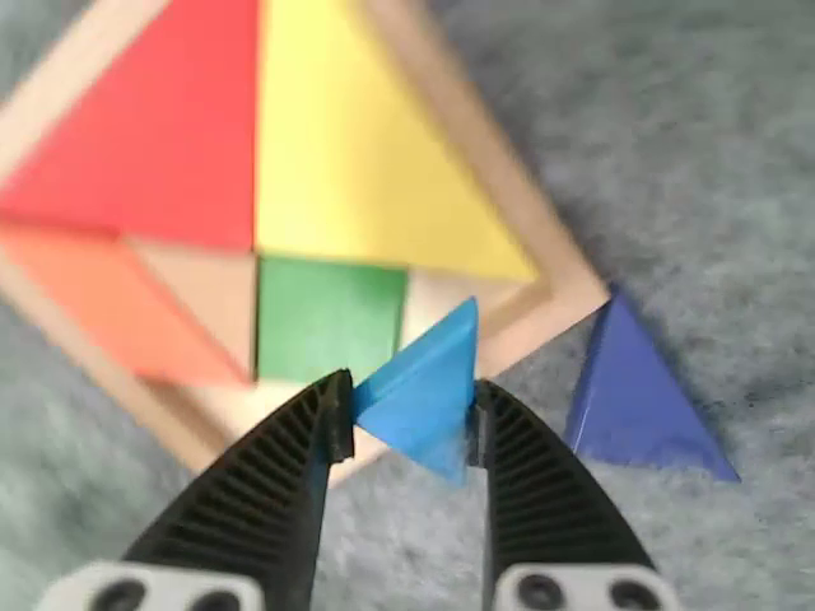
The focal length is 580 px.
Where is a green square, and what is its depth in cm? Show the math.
Location: (329, 318)
Opposite edges: (257, 317), (401, 330)
Size in pixels = √((401 - 257)² + (330 - 317)²) = 145 px
Actual size ≈ 3.8 cm
Distance from the camera = focal length × actual size / size in pixels = 580 × 3.8 / 145 = 15.2 cm
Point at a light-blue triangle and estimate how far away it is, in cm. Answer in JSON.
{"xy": [422, 388], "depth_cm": 11.1}
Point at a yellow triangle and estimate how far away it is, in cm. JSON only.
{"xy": [357, 166], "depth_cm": 13.4}
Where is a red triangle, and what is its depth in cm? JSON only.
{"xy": [153, 127], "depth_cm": 13.7}
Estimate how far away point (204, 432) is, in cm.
17.9
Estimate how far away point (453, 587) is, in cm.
19.5
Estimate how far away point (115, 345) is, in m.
0.165
